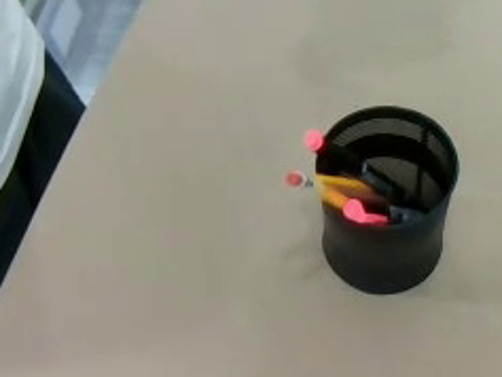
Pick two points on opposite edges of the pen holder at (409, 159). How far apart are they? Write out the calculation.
Real size ≈ 12.1 cm
Edges: (387, 106), (387, 293)
Apparent size = 293 − 106 = 187 px
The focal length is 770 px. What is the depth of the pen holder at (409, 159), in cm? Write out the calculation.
Depth = focal length × real size ÷ apparent size = 770 × 12.1 ÷ 187 = 49.8 cm
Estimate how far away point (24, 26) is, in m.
0.71
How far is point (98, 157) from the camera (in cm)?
56.1
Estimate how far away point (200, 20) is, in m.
0.62
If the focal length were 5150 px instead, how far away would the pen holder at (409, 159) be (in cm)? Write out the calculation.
Depth = focal length × real size ÷ apparent size = 5150 × 12.1 ÷ 187 = 333.2 cm
